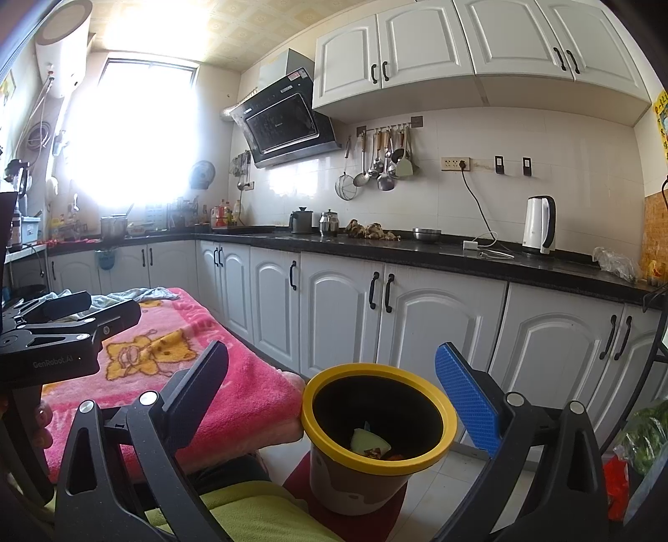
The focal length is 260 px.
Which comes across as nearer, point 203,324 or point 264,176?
point 203,324

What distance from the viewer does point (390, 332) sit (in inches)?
32.72

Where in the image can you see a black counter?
(458, 251)

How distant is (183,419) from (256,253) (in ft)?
4.131

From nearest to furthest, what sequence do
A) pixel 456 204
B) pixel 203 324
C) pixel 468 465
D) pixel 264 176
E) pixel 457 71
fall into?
pixel 203 324 < pixel 468 465 < pixel 457 71 < pixel 456 204 < pixel 264 176

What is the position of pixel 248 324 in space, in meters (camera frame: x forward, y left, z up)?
(1.446, 0.497, -0.296)

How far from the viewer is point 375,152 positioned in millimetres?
1362

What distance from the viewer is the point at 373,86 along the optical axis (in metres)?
0.974

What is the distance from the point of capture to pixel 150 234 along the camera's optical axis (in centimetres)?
167.6

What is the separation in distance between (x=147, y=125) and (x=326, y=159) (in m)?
1.864

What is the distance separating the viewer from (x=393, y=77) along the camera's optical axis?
2.971 feet

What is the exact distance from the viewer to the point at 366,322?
0.891 m

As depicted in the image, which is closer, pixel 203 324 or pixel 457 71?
pixel 203 324

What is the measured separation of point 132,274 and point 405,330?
181.1 cm

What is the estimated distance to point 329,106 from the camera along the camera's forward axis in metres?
1.203

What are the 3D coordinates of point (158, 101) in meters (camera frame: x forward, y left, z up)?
(1.691, 1.752, 1.745)

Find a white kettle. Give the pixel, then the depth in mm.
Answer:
(538, 226), 739 mm

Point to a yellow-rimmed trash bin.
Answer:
(378, 434)

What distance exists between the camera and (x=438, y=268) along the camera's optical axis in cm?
68.7

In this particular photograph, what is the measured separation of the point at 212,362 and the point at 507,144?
4.479 feet
